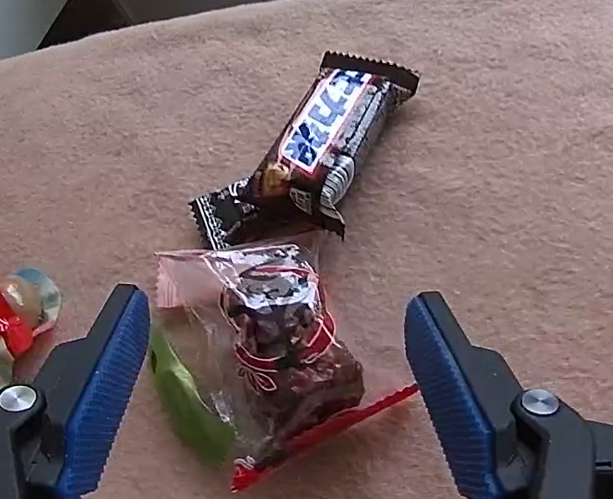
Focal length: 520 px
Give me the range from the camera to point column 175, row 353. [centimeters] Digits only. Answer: 15.2
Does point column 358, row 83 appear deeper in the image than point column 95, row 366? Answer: Yes.
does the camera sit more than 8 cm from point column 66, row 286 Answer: Yes.
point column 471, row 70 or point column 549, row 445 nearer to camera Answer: point column 549, row 445
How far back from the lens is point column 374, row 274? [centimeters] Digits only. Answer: 16.1
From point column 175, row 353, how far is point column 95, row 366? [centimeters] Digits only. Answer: 6.3
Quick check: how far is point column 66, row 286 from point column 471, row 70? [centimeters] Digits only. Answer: 18.2
